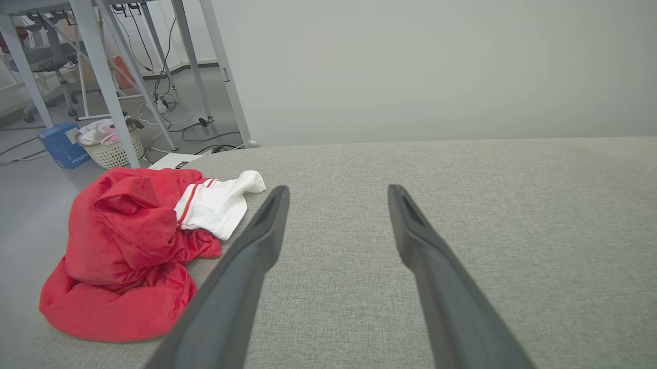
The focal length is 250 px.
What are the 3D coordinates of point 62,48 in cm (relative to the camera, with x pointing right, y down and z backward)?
(-195.7, -94.3, -173.0)

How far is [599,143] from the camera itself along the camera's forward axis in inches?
16.05

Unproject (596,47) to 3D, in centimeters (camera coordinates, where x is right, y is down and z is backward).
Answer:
(57.0, -27.2, -49.5)

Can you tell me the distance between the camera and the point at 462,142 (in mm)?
445

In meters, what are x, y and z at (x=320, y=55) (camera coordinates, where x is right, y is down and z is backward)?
(-0.017, -0.285, -0.588)

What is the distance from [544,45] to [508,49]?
0.073 m

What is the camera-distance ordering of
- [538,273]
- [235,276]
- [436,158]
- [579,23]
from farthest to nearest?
[579,23], [436,158], [538,273], [235,276]

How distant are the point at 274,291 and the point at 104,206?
0.163m

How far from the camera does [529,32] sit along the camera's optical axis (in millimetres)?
500

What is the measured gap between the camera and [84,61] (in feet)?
5.906

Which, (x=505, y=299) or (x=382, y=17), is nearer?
(x=505, y=299)

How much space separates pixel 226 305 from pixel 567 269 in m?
0.301

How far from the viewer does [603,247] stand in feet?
0.771

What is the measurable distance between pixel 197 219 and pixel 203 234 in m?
0.018

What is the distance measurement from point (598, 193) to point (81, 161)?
74.73 inches

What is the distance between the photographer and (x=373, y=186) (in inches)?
13.45

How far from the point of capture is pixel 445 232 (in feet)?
0.879

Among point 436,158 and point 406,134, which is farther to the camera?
point 406,134

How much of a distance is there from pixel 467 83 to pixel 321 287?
0.578 meters

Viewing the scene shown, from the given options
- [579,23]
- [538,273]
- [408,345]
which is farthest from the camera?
[579,23]

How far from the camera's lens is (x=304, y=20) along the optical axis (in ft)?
1.796

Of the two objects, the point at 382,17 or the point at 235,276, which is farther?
the point at 382,17

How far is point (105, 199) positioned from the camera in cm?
20.1
